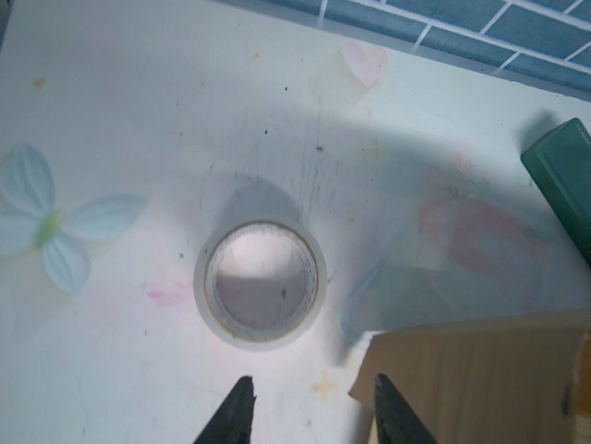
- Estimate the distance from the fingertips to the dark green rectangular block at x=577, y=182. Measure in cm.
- approximately 36.3 centimeters
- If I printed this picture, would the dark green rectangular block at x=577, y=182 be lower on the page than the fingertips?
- no
